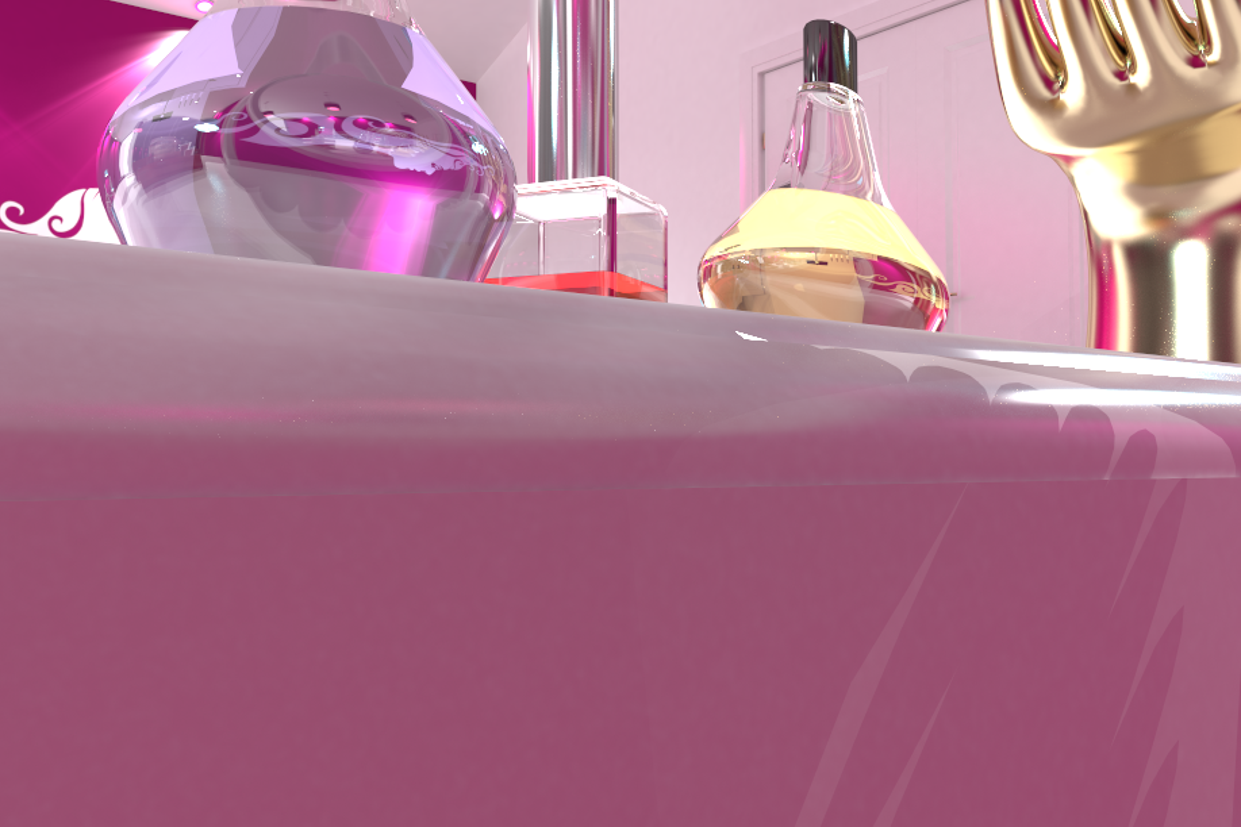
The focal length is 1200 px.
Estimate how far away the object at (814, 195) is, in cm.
27.1
